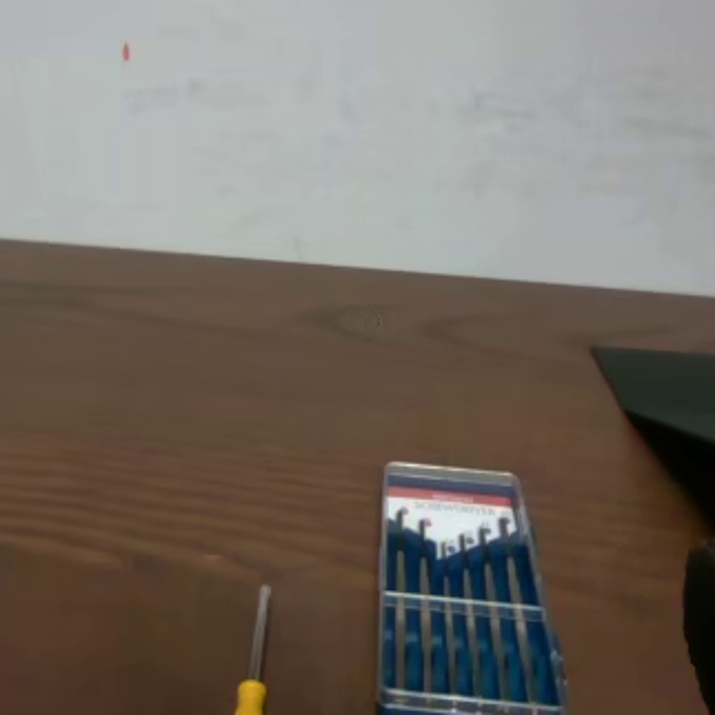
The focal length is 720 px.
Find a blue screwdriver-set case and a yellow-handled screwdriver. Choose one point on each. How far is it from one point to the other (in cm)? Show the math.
Blue screwdriver-set case: at (469, 647), depth ≈ 28.1 cm
Yellow-handled screwdriver: at (256, 658), depth ≈ 28.6 cm
Gap in the image plane ≈ 8.4 cm
Depth gap = 28.6 − 28.1 = 0.5 cm
Total distance = √(gap in the image plane² + depth gap²) = √(8.4² + 0.5²) = 8.4 cm
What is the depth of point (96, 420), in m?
0.420
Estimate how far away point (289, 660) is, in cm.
28.7
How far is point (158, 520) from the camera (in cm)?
35.2
